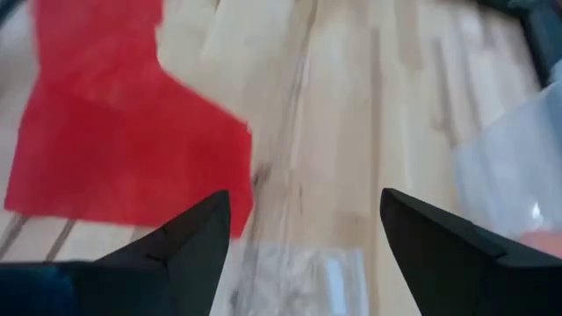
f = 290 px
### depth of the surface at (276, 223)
26.8cm

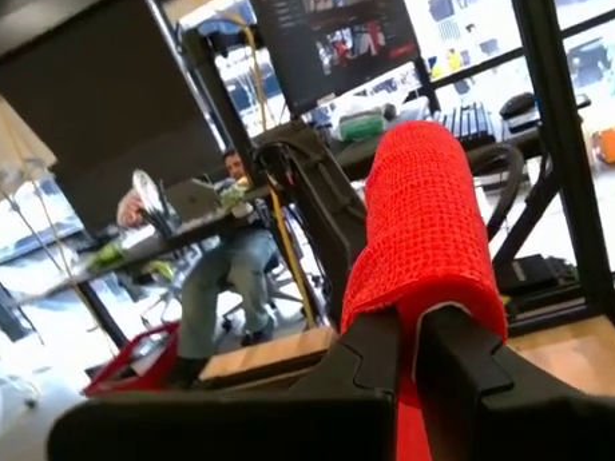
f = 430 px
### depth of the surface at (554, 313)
60.2cm

